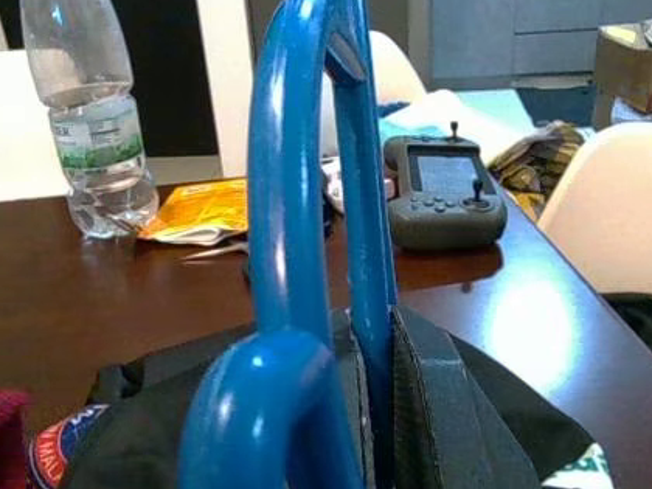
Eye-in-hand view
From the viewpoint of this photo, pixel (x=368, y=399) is 0.094 m away.
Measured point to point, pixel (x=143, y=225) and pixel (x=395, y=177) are 0.249 m apart.
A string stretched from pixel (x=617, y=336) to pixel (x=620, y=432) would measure 0.086 m.
